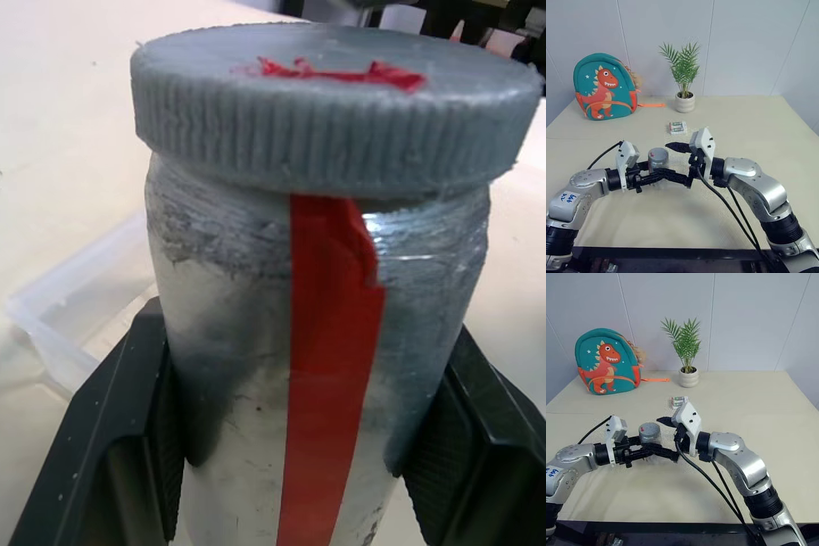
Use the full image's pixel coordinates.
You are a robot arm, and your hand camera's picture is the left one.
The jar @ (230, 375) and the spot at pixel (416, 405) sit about 2.7 cm from each other.
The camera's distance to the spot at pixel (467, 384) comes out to 6.5 cm.
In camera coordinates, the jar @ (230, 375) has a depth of 6.0 cm.
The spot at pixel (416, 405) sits 6.4 cm from the camera.
